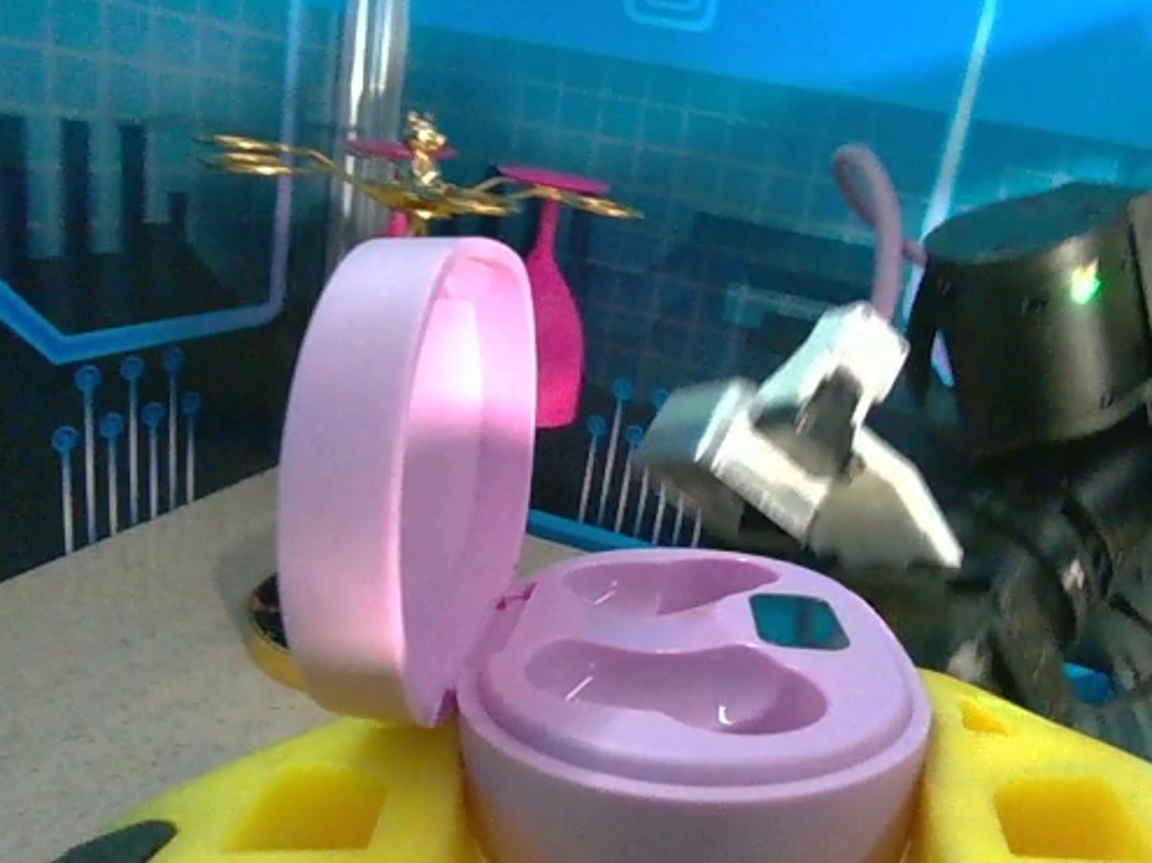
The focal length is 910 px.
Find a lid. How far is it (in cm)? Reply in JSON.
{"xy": [443, 357], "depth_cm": 8.6}
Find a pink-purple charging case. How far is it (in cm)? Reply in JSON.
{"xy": [692, 785], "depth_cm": 6.0}
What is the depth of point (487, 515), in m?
0.09
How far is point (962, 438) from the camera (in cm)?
28.1
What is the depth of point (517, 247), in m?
0.79
